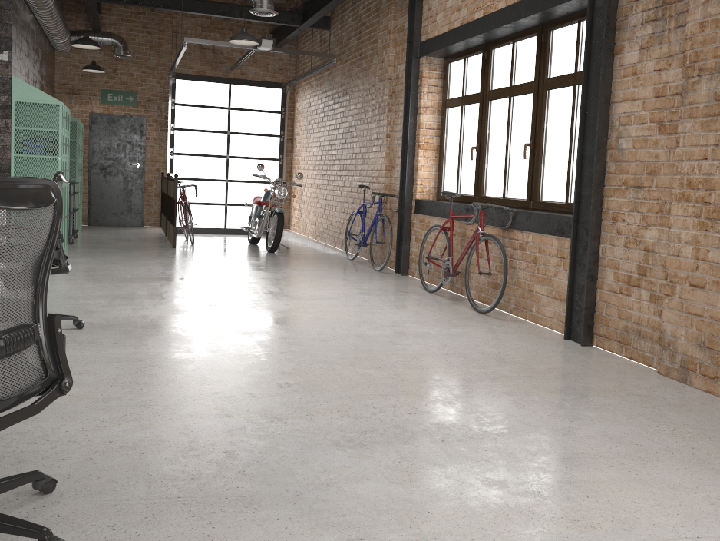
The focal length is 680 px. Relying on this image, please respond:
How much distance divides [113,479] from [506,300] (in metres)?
4.19

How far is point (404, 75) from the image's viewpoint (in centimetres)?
823

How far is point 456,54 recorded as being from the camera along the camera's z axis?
7466mm

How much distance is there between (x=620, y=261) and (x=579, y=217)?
0.49 metres

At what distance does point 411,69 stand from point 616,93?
3526mm

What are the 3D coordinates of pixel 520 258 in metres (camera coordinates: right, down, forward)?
(1.38, -0.10, 5.83)

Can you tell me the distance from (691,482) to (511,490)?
2.48ft

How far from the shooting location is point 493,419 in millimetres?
3324

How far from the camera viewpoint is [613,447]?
3032 mm

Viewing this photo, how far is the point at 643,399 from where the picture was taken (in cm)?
373

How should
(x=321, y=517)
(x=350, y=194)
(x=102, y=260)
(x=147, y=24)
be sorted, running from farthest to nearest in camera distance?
(x=147, y=24) > (x=350, y=194) > (x=102, y=260) > (x=321, y=517)

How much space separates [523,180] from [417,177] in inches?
72.4

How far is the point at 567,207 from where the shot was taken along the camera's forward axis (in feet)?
18.4

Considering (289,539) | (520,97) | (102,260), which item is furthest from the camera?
(102,260)

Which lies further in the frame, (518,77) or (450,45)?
(450,45)

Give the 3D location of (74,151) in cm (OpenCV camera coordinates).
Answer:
(-466, -195, 1107)

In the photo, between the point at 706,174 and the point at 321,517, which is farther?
the point at 706,174

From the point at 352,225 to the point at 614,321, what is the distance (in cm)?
579

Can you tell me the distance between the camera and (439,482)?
2.61 m

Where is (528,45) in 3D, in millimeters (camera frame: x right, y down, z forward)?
(1556, -2071, 6149)

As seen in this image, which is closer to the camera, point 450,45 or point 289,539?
point 289,539

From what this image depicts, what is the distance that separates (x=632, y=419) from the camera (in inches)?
134

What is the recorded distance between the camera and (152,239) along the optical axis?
10.9 metres
